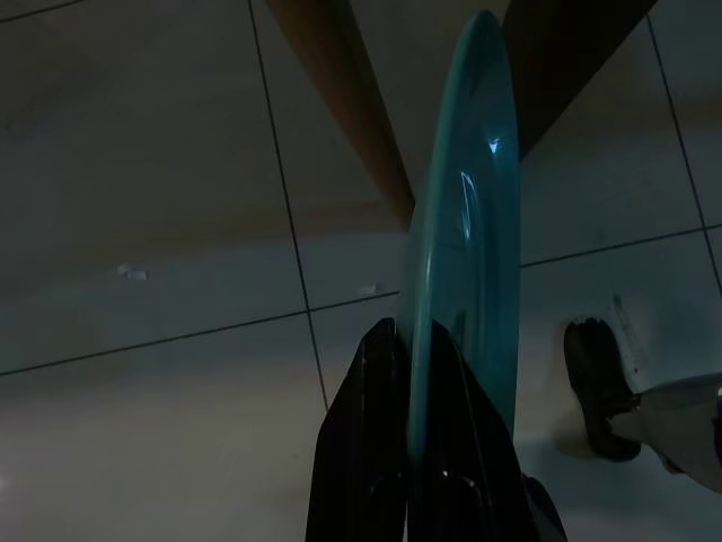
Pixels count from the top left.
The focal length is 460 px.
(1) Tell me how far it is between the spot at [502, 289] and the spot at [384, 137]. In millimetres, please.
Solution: Around 218 mm.
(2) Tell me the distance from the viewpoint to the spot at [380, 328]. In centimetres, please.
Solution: That's 9.5 cm.
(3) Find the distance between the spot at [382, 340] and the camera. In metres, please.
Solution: The camera is 0.090 m from the spot at [382, 340].
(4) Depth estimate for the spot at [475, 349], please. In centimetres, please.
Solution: The camera is 20.8 cm from the spot at [475, 349].
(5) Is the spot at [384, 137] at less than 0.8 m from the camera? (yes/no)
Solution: Yes
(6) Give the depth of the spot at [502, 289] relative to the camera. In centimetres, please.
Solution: Depth: 21.4 cm.
